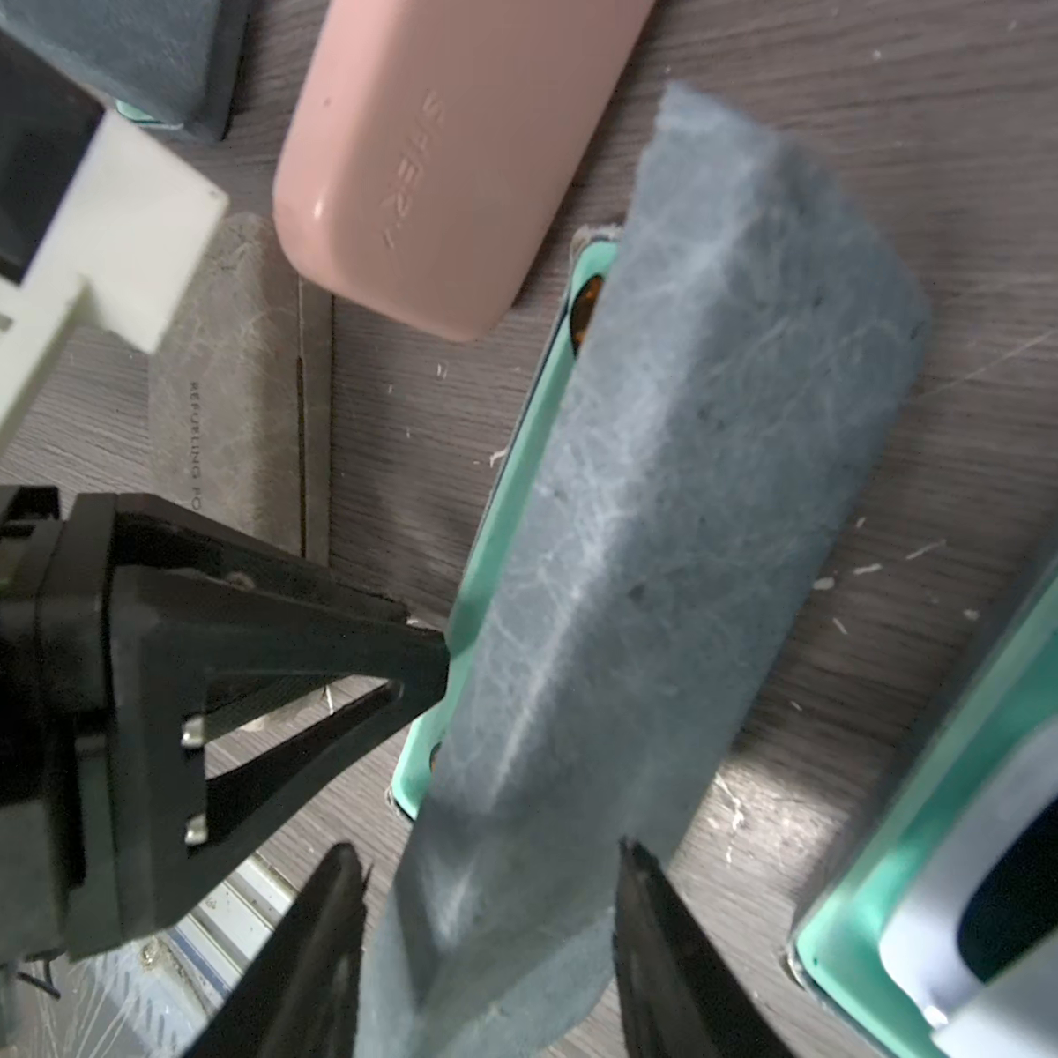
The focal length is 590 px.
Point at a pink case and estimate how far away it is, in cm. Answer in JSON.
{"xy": [456, 97], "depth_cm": 12.6}
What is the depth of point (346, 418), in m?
0.211
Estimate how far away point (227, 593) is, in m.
0.117
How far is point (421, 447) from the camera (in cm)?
19.4
